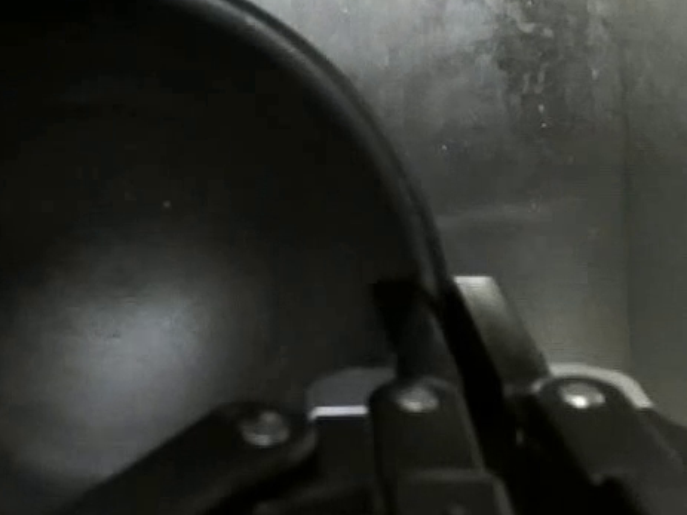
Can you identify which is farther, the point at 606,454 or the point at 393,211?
the point at 393,211

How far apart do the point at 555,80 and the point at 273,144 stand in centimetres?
11.6

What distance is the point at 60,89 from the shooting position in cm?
20.3

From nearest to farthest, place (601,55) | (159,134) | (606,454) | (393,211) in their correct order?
(606,454), (393,211), (159,134), (601,55)

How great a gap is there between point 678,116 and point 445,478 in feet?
0.54

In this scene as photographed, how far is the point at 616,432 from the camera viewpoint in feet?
0.41

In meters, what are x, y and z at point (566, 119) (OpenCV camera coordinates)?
(0.058, -0.036, 0.293)

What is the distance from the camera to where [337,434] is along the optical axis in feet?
0.43

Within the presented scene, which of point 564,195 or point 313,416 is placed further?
point 564,195

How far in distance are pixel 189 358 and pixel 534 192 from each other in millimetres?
121

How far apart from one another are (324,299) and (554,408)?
3.35 inches

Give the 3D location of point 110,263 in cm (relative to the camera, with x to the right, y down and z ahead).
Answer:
(-4.8, 0.1, 22.1)

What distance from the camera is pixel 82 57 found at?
19.6 cm

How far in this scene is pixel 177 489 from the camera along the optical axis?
0.11 m

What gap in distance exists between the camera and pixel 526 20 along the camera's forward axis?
0.953ft

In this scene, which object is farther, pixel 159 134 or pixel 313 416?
pixel 159 134

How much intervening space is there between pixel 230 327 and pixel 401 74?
4.14 inches

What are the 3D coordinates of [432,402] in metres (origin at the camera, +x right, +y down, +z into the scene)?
(0.010, 0.017, 0.129)

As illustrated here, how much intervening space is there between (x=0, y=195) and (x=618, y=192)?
16.1 cm

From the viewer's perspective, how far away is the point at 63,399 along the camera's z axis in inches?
8.67

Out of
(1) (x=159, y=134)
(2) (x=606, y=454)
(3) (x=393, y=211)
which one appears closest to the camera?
(2) (x=606, y=454)

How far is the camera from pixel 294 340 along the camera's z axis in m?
0.21

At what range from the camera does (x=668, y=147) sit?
257mm
